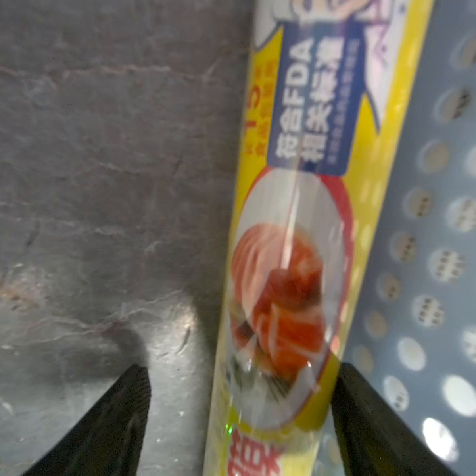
In image terms, is the basket near (469, 248) left of the end effector? Return JSON.
Answer: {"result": false}
What depth does the camera see the basket near (469, 248) at (m)? A rough figure will do. Return JSON.
Answer: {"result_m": 0.07}
In the wrist-mounted camera's frame, is an up or a down shift needed to point at the basket near (469, 248)? Return JSON.
Answer: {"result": "up"}
